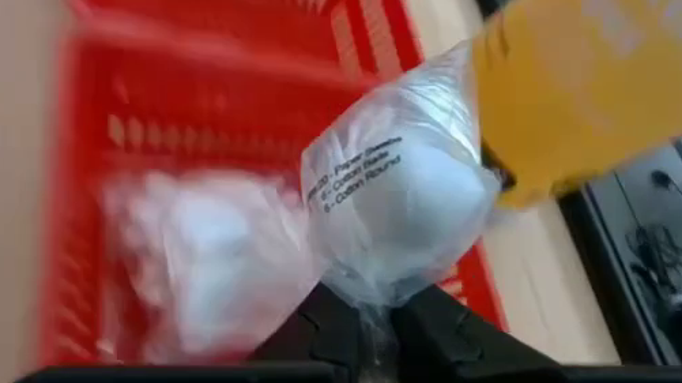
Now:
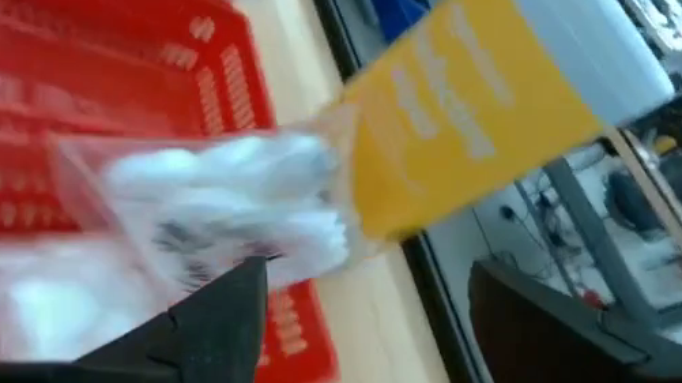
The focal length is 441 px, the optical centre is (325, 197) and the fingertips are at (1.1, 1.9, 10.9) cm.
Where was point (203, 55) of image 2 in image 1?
out of view
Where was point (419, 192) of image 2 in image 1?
[602, 130]
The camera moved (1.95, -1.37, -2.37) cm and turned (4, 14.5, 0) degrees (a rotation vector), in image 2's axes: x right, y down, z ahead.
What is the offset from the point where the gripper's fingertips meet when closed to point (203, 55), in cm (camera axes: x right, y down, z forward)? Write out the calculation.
Same point in image 1: out of view, so can't triangulate
Depth by eye ~ 29.5 cm
Right of the camera = (x - centre x) * depth / focal length = (203 - 325) * 29.5 / 441 = -8.2 cm
Down from the camera = (y - centre y) * depth / focal length = (55 - 197) * 29.5 / 441 = -9.5 cm
Offset = (right, down, depth) - fingertips = (-8.2, -9.5, 29.5) - (1.1, 1.9, 10.9) = (-9.3, -11.4, 18.6) cm
Between the fingers? no
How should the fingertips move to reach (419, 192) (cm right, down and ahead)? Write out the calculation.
Same point in image 1: (602, 130)
Lens distortion: small
With the camera's turn undone = (602, 130) rotated by (-4, -14.5, 0) degrees = (464, 167)
Parallax in x = 464 - 419 = 45 px
Pixels from centre = 464 - 325 = 139 px
Depth = (focal length * move right - pixels from centre * move ahead) / parallax = (441 * 1.95 - 139 * (-2.37)) / 45 = (859.95 - (-329.43)) / 45 = 1189.38 / 45 = 26.4 cm
Right of the camera = (x - centre x) * depth / focal length = (419 - 325) * 26.4 / 441 = 5.6 cm
Down from the camera = (y - centre y) * depth / focal length = (192 - 197) * 26.4 / 441 = -0.3 cm
Offset = (right, down, depth) - fingertips = (5.6, -0.3, 26.4) - (1.1, 1.9, 10.9) = (4.5, -2.2, 15.5) cm
Between the fingers? no
